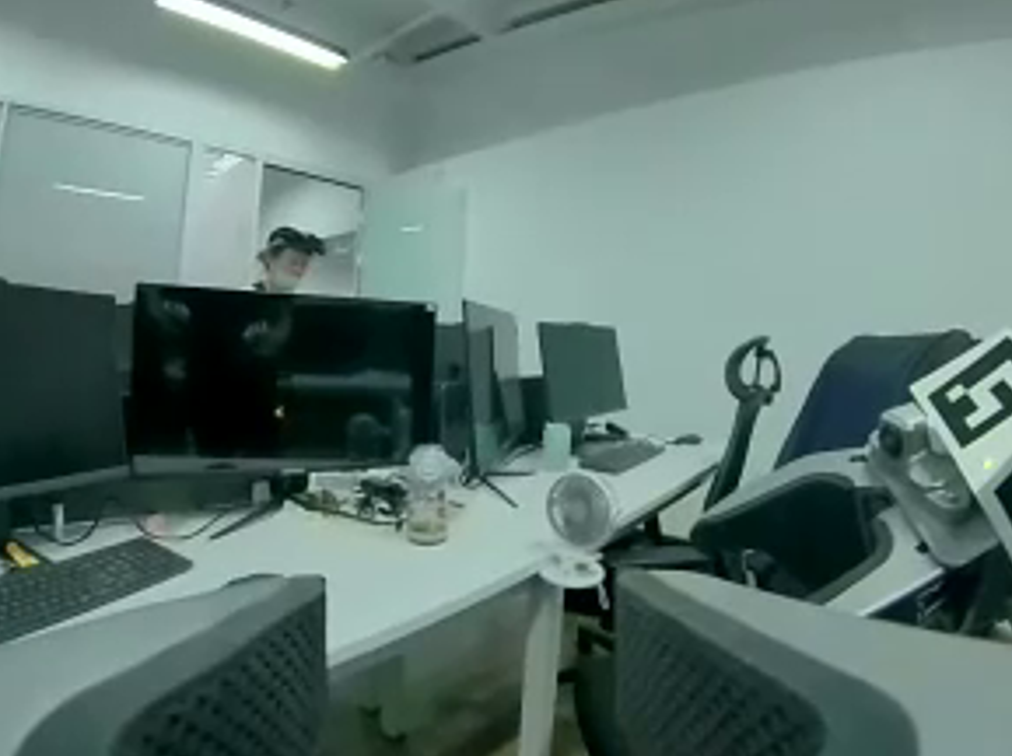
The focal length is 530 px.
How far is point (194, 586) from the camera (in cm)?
68.6
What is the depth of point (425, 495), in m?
0.94
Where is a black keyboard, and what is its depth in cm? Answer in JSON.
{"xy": [96, 575], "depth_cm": 62.3}
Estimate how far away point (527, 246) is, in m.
3.56
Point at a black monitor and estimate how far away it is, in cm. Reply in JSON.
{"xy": [243, 379], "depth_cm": 96.7}
